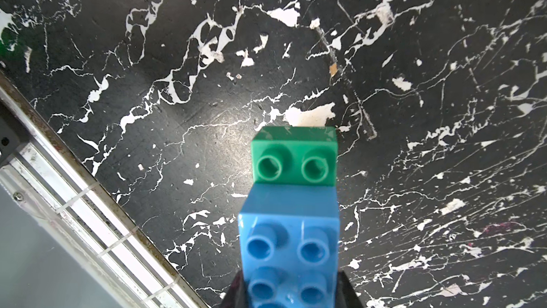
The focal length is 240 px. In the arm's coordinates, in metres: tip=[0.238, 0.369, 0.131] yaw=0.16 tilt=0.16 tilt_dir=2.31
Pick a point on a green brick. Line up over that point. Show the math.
Green brick: at (293, 152)
Spot straight below the gripper: (296, 282)
Gap right in the picture ~ -0.002 m
Gap up in the picture ~ 0.049 m
Picture right, in the arm's axes = (cos(yaw), sin(yaw)) = (cos(0.16), sin(0.16)) = (0.987, 0.159)
Picture up, in the arm's axes = (-sin(yaw), cos(yaw)) = (-0.159, 0.987)
Move = gap right * picture right + gap up * picture up = -0.002 * (0.987, 0.159) + 0.049 * (-0.159, 0.987) = (-0.010, 0.048) m
Target = tip + move = (0.238, 0.369) + (-0.010, 0.048) = (0.228, 0.417) m
Length of the move = sqrt((-0.010)**2 + 0.048**2) = 0.049 m
Lined up to begin with (within 0.02 m)? 0.049 >= 0.02, so no
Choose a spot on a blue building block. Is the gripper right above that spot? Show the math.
Blue building block: at (288, 218)
Spot straight below the gripper: (296, 282)
Gap right in the picture ~ -0.001 m
Gap up in the picture ~ 0.036 m
Picture right, in the arm's axes = (cos(yaw), sin(yaw)) = (cos(0.16), sin(0.16)) = (0.987, 0.159)
Picture up, in the arm's axes = (-sin(yaw), cos(yaw)) = (-0.159, 0.987)
Move = gap right * picture right + gap up * picture up = -0.001 * (0.987, 0.159) + 0.036 * (-0.159, 0.987) = (-0.007, 0.035) m
Target = tip + move = (0.238, 0.369) + (-0.007, 0.035) = (0.231, 0.404) m
Length of the move = sqrt((-0.007)**2 + 0.035**2) = 0.036 m
Lined up (within 0.02 m)? 0.036 >= 0.02, so no
